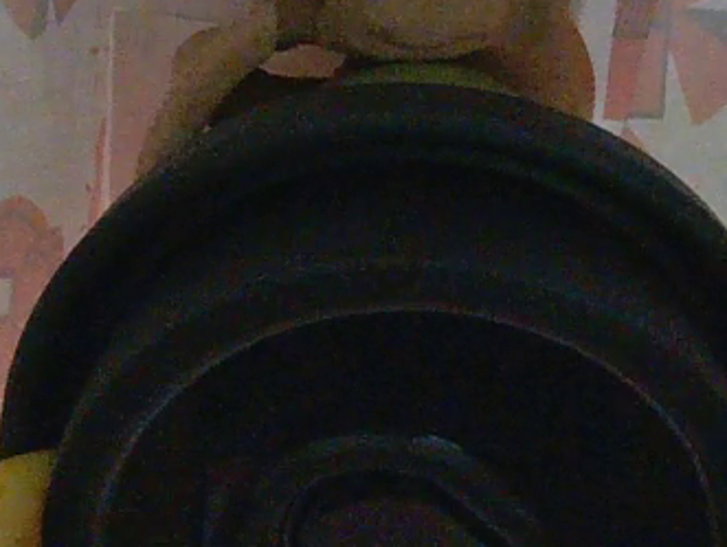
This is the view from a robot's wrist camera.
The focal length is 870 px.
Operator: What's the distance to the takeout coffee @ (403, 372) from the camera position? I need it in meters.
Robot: Around 0.079 m.
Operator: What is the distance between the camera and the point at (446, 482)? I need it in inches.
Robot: Around 3.1 in.
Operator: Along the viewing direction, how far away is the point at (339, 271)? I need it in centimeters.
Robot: Around 6.9 cm.
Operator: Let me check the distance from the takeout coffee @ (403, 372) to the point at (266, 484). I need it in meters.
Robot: Around 0.016 m.
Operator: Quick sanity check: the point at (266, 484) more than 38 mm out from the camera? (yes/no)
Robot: Yes.
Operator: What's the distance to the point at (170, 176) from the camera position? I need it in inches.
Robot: Around 3.2 in.
